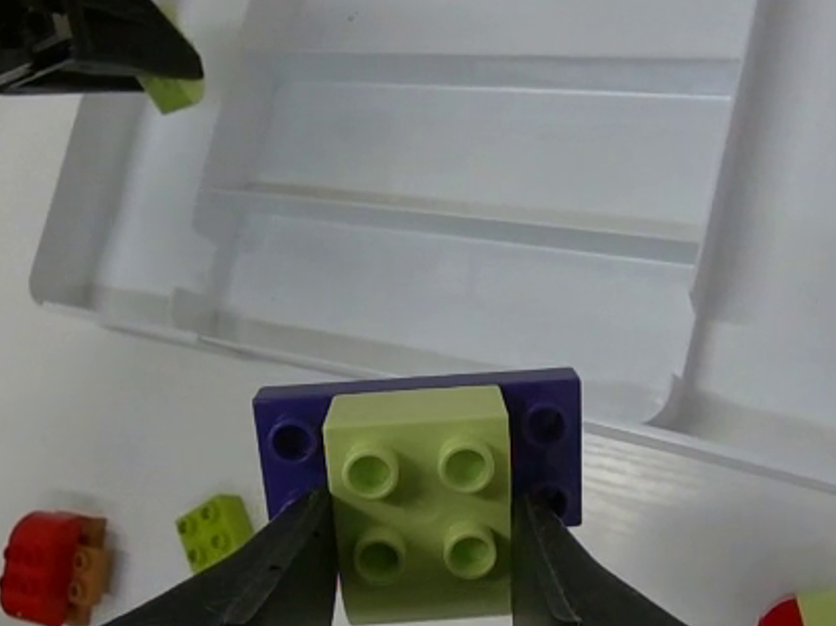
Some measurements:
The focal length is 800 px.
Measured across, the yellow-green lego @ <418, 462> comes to 3 cm.
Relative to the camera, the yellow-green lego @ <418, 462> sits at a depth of 14 cm.
